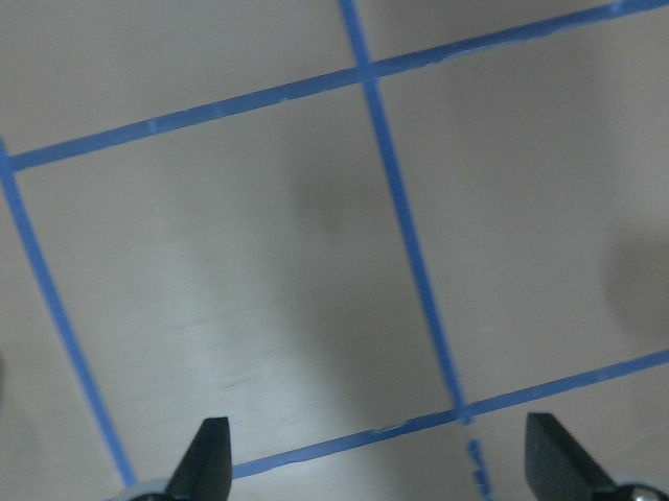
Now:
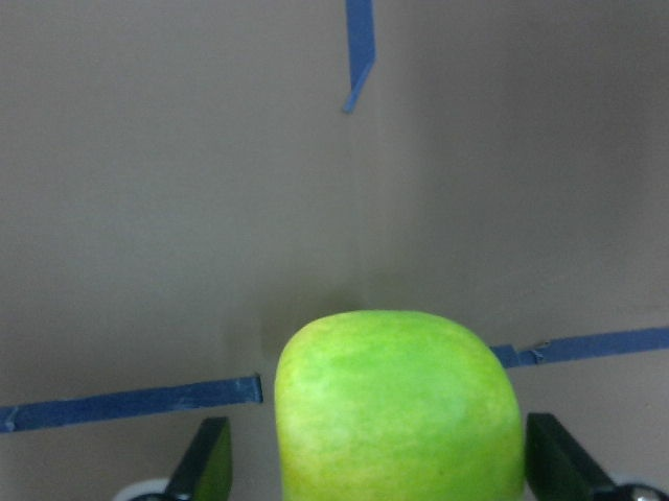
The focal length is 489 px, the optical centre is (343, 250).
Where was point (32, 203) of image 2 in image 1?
[522, 271]
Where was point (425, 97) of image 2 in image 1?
out of view
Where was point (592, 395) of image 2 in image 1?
out of view
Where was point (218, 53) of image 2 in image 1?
[612, 187]
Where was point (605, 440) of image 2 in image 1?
out of view
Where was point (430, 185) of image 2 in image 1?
out of view
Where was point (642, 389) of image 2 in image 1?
out of view
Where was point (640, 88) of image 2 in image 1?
out of view
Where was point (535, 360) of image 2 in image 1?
out of view
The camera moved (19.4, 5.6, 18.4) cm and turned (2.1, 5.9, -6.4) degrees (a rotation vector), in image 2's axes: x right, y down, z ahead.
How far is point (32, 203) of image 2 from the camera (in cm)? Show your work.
Match in image 1: (522, 271)
Lens distortion: small
Without the rotation = (522, 271) rotated by (-2.1, -5.9, 6.4) degrees = (463, 305)
Disparity in x = 463 - 32 = 431 px
Pixels from centre = 463 - 343 = 120 px
Depth = (focal length × move right - pixels from centre × move ahead) / disparity = (489 × 19.4 - 120 × 18.4) / 431 = (9486.6 - 2208) / 431 = 7278.6 / 431 = 16.9 cm
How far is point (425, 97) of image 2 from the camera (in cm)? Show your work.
Match in image 1: out of view, so can't triangulate
Estimated depth ≈ 17.6 cm
